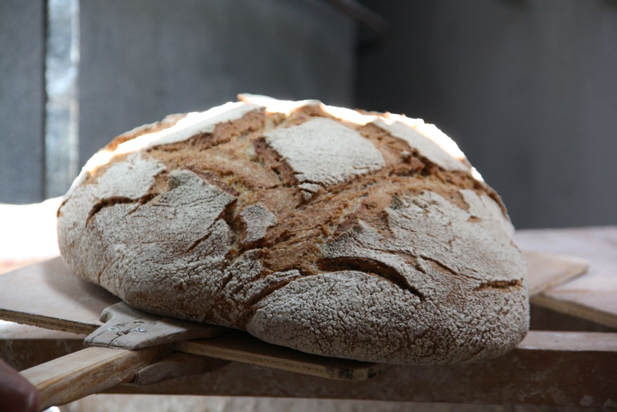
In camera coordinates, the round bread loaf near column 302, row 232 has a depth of five hundred twenty-six millimetres.
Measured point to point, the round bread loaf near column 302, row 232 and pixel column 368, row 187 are fifty-eight millimetres apart.
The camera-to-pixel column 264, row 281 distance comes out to five hundred seven millimetres.
